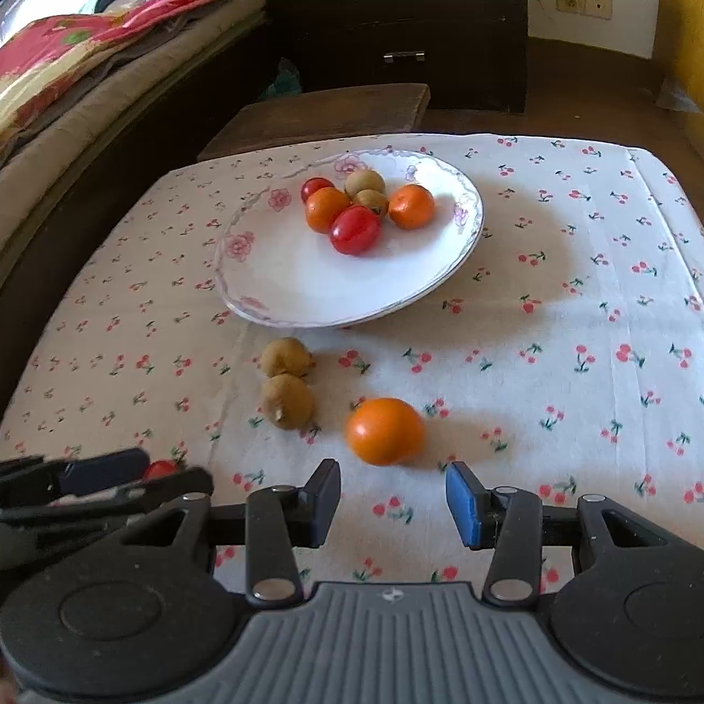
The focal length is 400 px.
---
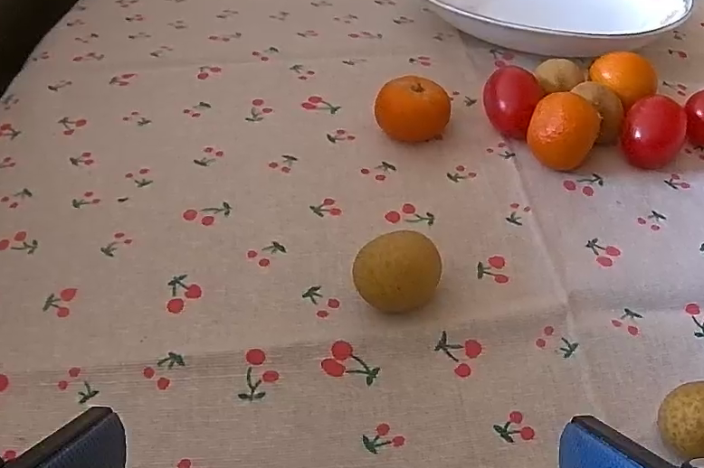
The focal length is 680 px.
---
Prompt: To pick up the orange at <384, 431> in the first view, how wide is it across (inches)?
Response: 1.5in.

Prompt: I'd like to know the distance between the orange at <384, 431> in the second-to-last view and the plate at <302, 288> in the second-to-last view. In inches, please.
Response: 5.2in.

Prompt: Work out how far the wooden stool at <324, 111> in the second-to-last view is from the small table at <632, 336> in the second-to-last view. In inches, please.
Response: 17.0in.

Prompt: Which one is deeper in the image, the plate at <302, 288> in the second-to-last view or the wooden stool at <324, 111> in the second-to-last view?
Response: The wooden stool.

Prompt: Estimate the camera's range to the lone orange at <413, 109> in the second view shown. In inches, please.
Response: 11.5in.

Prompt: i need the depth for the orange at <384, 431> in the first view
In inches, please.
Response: 7.0in.

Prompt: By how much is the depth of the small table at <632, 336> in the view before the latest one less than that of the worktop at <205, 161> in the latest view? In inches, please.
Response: 3.4in.

